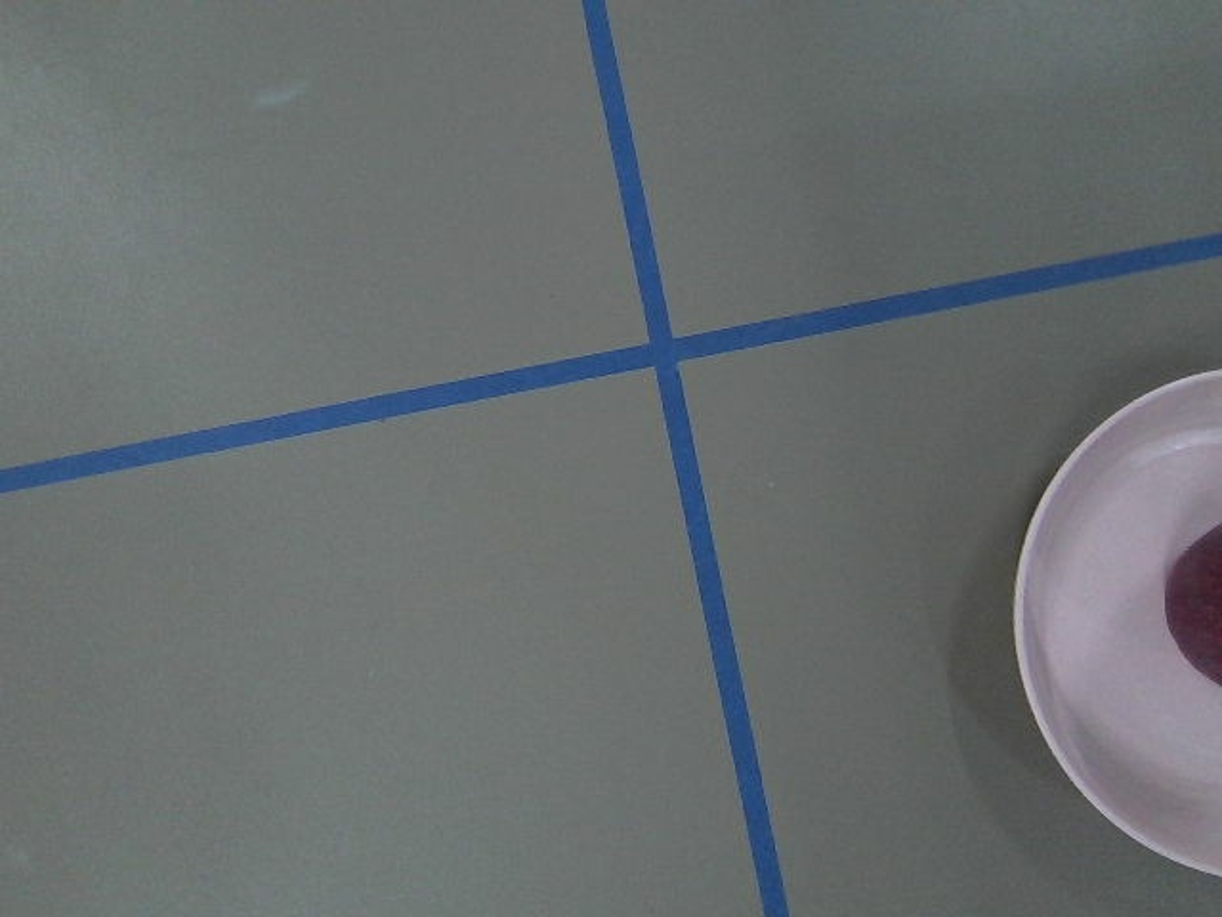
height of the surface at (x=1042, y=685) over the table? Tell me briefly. Relative to the table, the height of the surface at (x=1042, y=685) is 1.6 cm.
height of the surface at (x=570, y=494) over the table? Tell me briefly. Relative to the table, the height of the surface at (x=570, y=494) is 0.0 cm.
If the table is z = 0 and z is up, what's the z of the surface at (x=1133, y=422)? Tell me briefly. Measured up from the table, the surface at (x=1133, y=422) is at 2.2 cm.
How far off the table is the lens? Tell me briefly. The lens's height over the table is 36.6 cm.
